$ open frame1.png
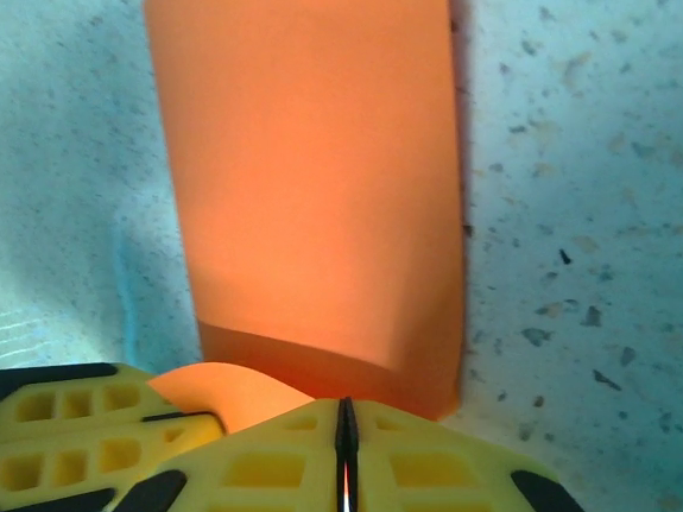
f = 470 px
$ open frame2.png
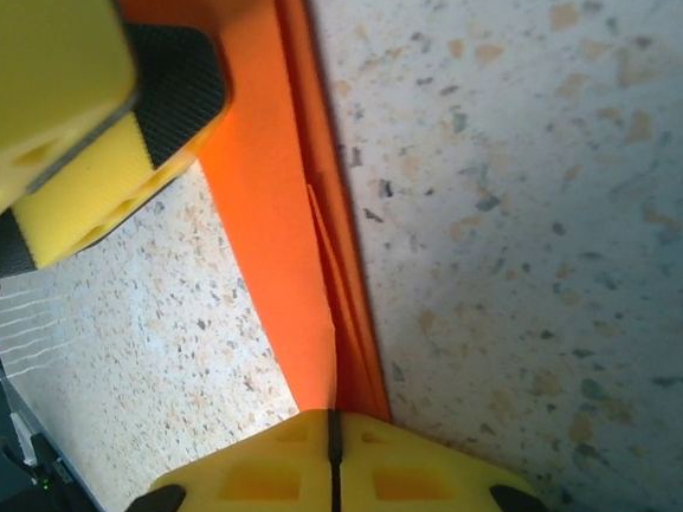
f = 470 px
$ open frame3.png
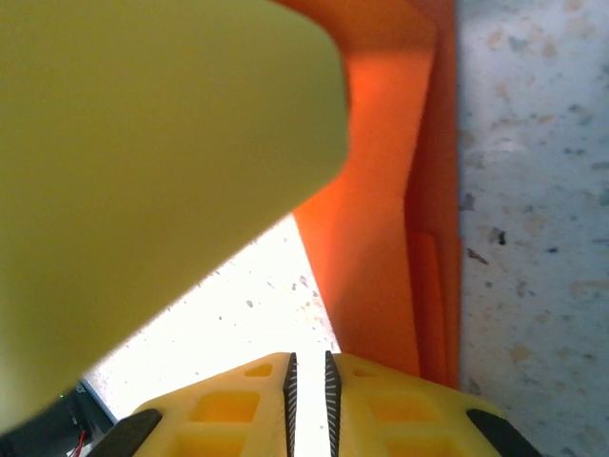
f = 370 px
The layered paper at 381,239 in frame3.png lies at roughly 77 millimeters from the camera.
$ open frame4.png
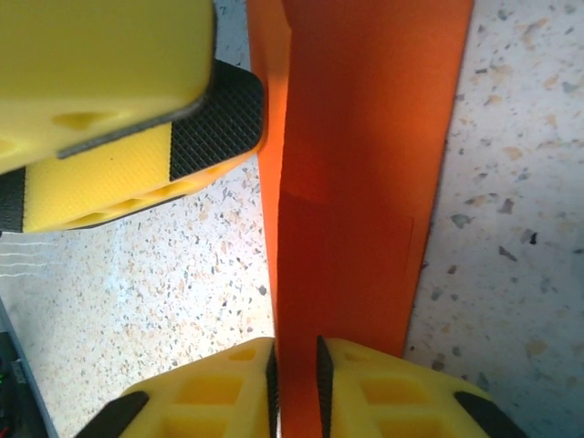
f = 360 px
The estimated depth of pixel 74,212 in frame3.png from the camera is 25 millimeters.
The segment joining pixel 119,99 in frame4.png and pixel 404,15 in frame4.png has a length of 73 millimeters.
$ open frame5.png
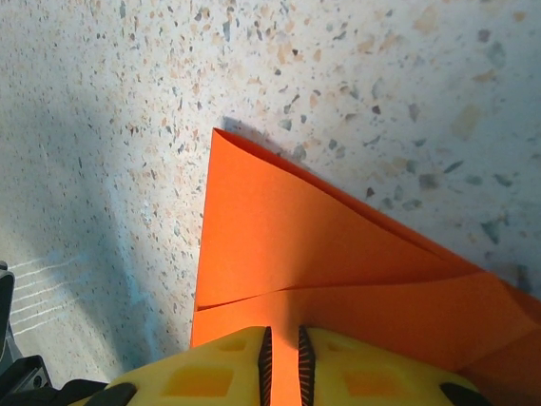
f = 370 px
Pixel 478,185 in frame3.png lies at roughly 65 millimeters from the camera.
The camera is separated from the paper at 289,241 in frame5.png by 88 millimeters.
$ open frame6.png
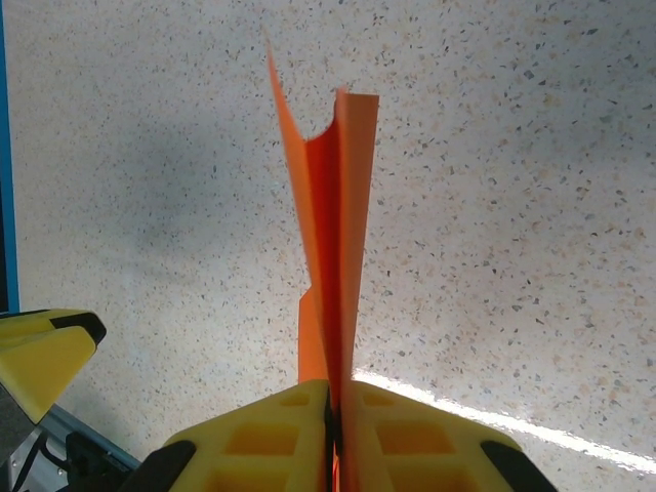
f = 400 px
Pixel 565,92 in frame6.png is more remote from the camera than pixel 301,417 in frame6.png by 112 millimeters.
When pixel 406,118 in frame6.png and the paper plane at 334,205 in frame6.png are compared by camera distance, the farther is pixel 406,118 in frame6.png.
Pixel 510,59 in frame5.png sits 51 millimeters from the camera.
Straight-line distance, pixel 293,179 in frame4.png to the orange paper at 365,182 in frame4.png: 18 millimeters.
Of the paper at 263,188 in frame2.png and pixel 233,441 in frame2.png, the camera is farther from pixel 233,441 in frame2.png.
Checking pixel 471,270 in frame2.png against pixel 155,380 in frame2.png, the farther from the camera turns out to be pixel 155,380 in frame2.png.
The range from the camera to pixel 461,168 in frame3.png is 66 millimeters.
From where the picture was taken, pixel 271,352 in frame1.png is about 130 millimeters away.
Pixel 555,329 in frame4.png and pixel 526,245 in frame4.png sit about 17 millimeters from each other.
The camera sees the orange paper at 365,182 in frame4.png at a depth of 87 millimeters.
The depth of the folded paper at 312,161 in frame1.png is 106 millimeters.
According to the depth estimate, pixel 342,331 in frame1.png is 109 millimeters from the camera.
